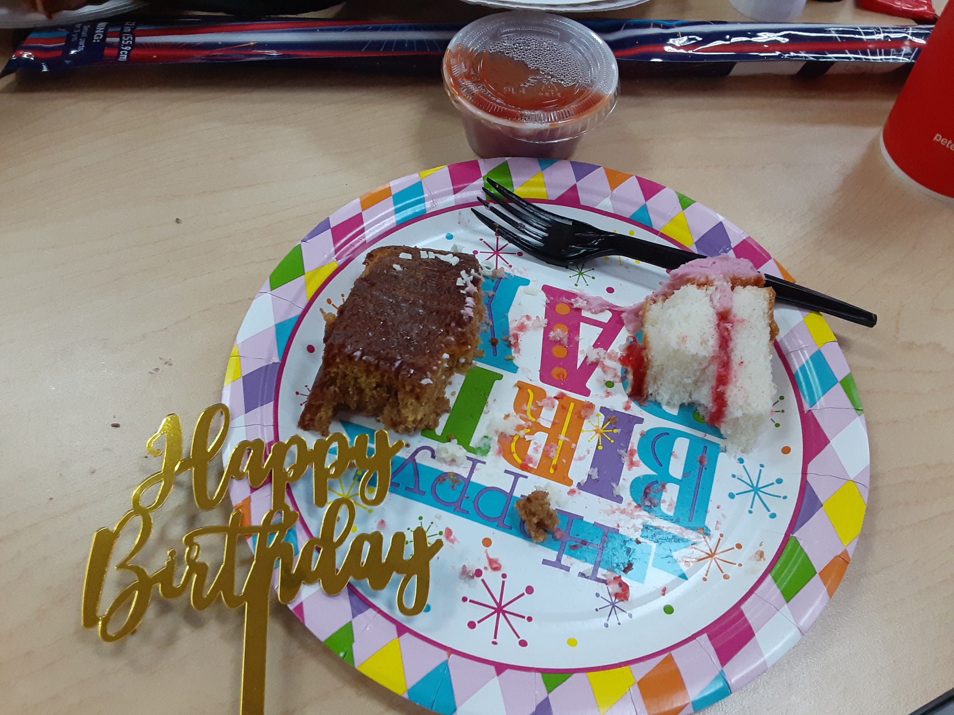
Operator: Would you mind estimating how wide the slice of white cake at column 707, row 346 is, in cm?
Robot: 5.7 cm
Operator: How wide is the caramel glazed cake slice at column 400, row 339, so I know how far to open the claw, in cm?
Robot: 4.6 cm
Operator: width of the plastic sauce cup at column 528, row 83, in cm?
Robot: 7.2 cm
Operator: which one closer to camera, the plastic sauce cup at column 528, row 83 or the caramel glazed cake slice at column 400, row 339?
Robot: the caramel glazed cake slice
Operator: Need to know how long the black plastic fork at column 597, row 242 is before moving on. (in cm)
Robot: 16.5 cm
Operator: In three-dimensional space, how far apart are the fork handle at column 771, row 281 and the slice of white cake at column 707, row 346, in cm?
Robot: 4.0 cm
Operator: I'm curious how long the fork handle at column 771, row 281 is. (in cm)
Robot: 10.7 cm
